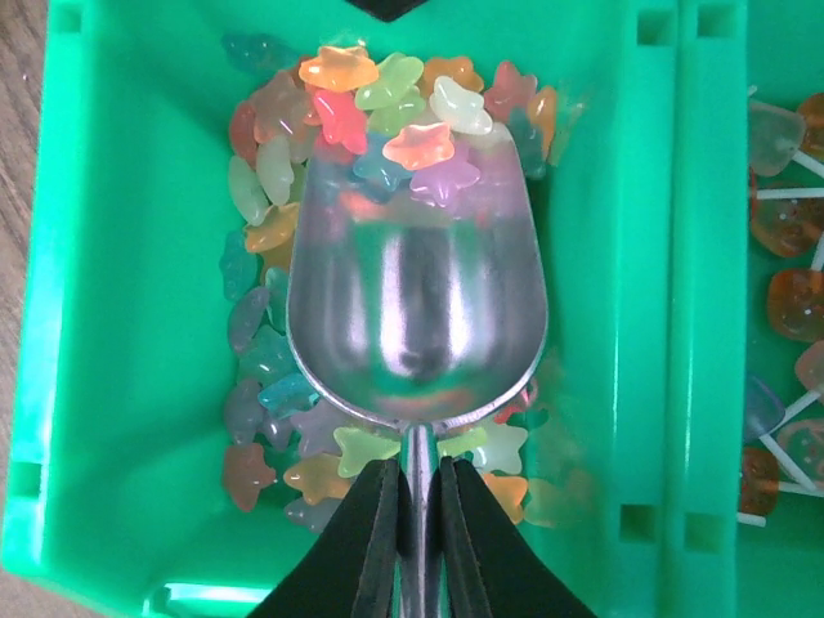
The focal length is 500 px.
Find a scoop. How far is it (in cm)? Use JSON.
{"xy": [416, 314], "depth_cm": 11.8}
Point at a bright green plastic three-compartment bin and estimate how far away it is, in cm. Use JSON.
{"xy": [121, 520], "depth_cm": 11.4}
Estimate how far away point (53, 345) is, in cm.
9.4
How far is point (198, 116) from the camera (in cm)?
13.4
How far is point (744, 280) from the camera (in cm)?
8.6
